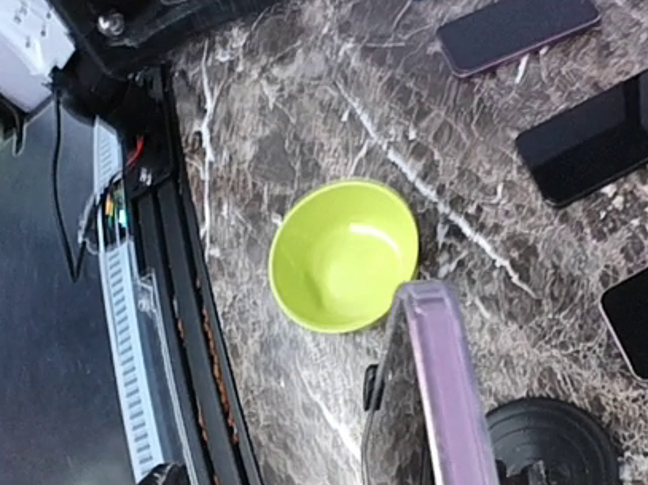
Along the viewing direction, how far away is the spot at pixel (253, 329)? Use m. 0.448
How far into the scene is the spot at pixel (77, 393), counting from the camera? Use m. 0.509
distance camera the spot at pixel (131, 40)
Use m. 0.135
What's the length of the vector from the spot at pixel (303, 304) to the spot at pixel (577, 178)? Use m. 0.223
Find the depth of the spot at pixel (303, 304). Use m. 0.403
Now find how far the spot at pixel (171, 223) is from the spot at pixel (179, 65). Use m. 0.224
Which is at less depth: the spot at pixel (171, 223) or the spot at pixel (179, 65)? spot at pixel (171, 223)
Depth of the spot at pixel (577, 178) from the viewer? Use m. 0.369
